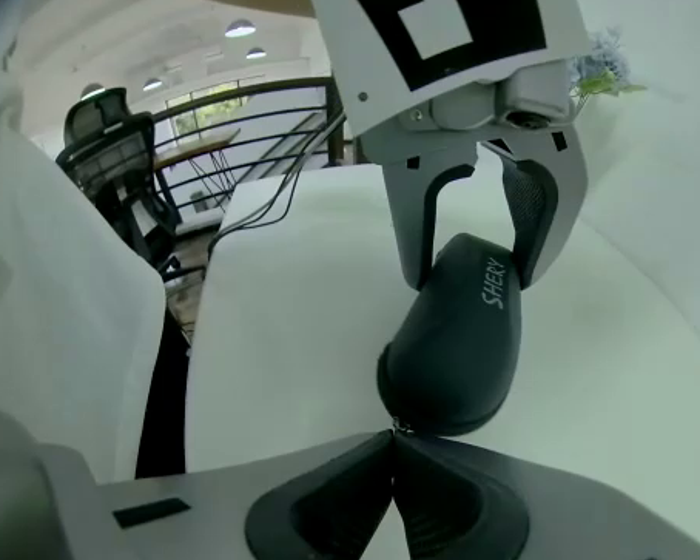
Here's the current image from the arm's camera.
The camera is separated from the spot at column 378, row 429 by 12.4 centimetres.
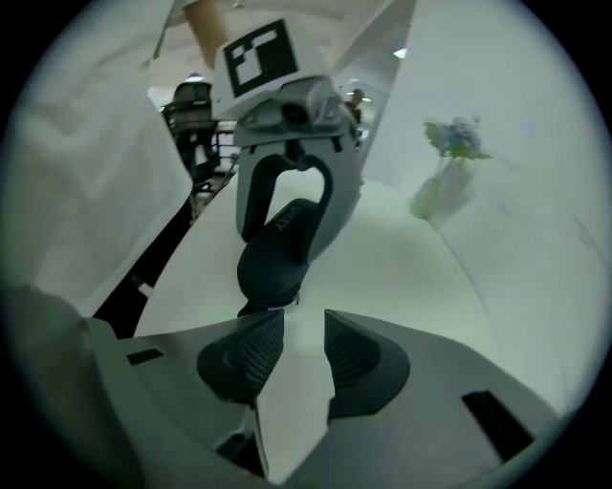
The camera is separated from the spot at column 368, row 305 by 17.2 centimetres.
